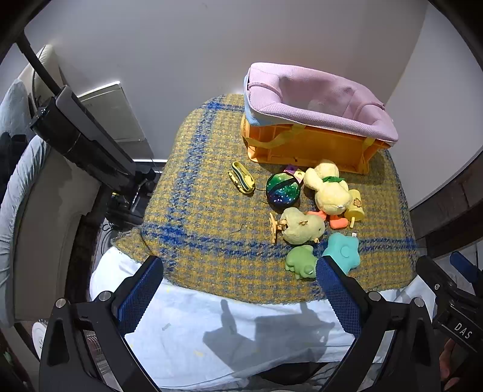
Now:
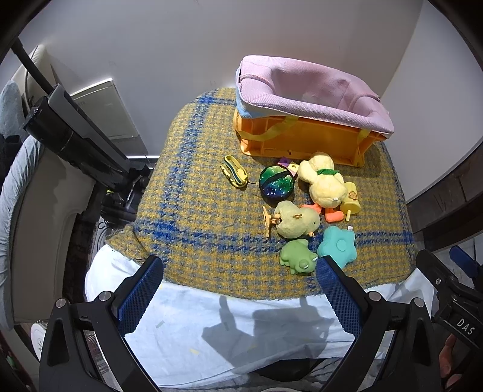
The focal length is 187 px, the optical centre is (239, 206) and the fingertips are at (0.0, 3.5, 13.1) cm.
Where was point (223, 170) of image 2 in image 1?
[230, 176]
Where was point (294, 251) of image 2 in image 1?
[299, 257]
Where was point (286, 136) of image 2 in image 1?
[293, 143]
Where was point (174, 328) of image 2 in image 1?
[180, 330]
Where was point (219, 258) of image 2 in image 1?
[226, 263]
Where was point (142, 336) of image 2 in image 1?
[148, 339]
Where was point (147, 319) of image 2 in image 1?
[153, 321]
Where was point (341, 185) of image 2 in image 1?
[345, 192]
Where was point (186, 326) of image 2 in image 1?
[191, 329]
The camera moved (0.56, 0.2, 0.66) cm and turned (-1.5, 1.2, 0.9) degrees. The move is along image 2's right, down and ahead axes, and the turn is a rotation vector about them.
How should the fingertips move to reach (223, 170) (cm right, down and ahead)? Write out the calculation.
In image 1: (230, 176)
Lens distortion: small
Corrected for the turn = (230, 176) rotated by (1.5, -1.2, -0.9) degrees = (226, 171)
Parallax in x = 226 − 223 = 3 px, too small to triangulate
Estimated depth ≈ 35.0 cm
Right of the camera ≈ -3.1 cm
Down from the camera ≈ -6.9 cm
From the fingertips = (right, down, depth) − fingertips = (-3.1, -6.9, 35.0) − (0.0, 3.5, 13.1) = (-3.1, -10.4, 21.9) cm
Between the fingers? no
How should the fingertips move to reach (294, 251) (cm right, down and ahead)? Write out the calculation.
In image 1: (299, 257)
Lens distortion: small
Corrected for the turn = (299, 257) rotated by (1.5, -1.2, -0.9) degrees = (295, 251)
Parallax in x = 295 − 294 = 1 px, too small to triangulate
Estimated depth ≈ 27.6 cm
Right of the camera ≈ 8.5 cm
Down from the camera ≈ 7.0 cm
From the fingertips = (right, down, depth) − fingertips = (8.5, 7.0, 27.6) − (0.0, 3.5, 13.1) = (8.5, 3.5, 14.5) cm
Between the fingers? no
